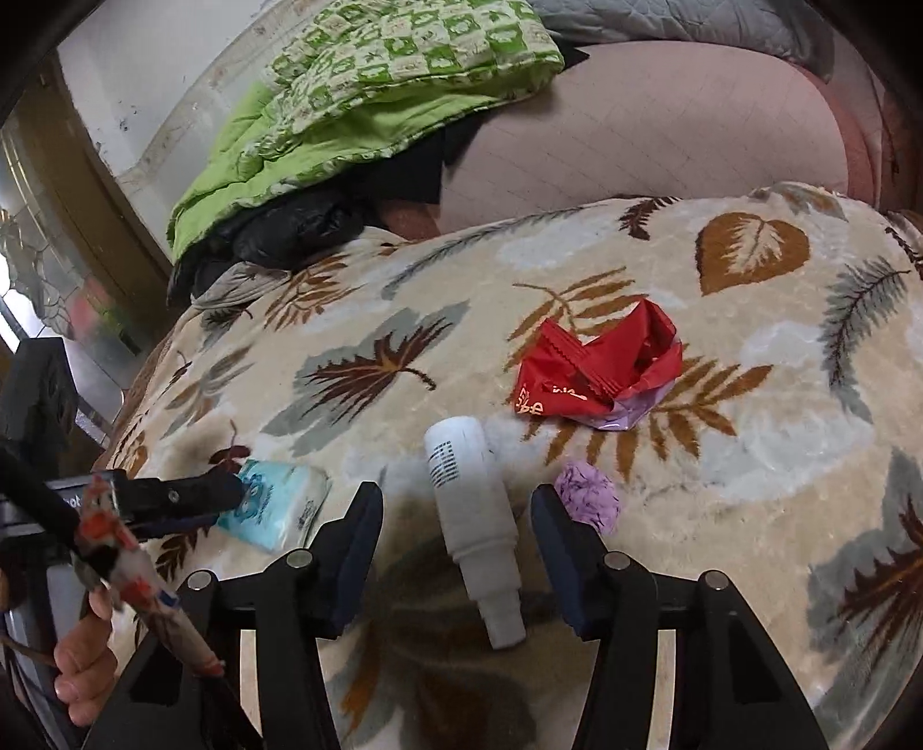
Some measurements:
(1) Figure out whether the small purple paper ball or the crumpled red wrapper is nearer the camera.
Solution: small purple paper ball
(2) how wide the white bottle is? Use centimeters. Just the number.
Solution: 2.8
(3) How far do you reckon the crumpled red wrapper at pixel (600, 368) is from the white bottle at pixel (473, 507)? Use centimeters. Just the number.
Solution: 8.1
